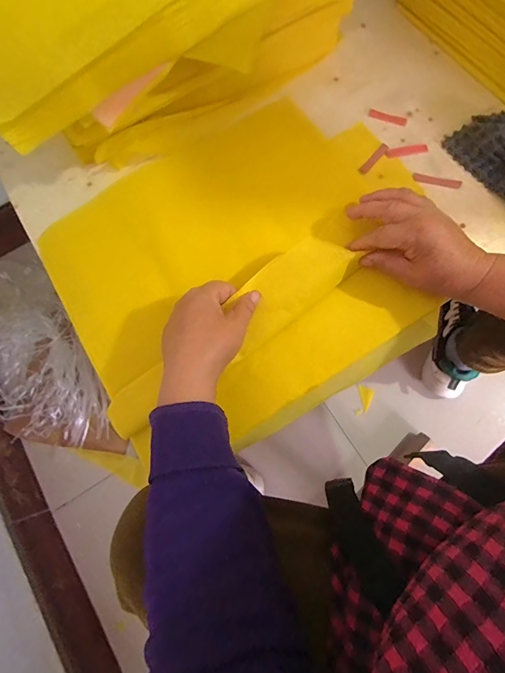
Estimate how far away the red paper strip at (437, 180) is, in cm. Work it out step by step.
Endpoints: (413, 177), (461, 185)
Actual size ≈ 5.8 cm
Apparent size = √((461 - 413)² + (185 - 177)²) = 49 px
Focal length ≈ 360 px
Distance from the camera = focal length × actual size / apparent size = 360 × 5.8 / 49 = 42.6 cm
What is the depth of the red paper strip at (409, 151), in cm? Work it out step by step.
Endpoints: (386, 155), (427, 147)
Actual size ≈ 5.1 cm
Apparent size = √((427 - 386)² + (155 - 147)²) = 42 px
Distance from the camera = focal length × actual size / apparent size = 360 × 5.1 / 42 = 43.7 cm
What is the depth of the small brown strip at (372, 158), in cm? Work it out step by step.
Endpoints: (386, 145), (361, 173)
Actual size ≈ 4.6 cm
Apparent size = √((386 - 361)² + (173 - 145)²) = 38 px
Distance from the camera = focal length × actual size / apparent size = 360 × 4.6 / 38 = 43.6 cm
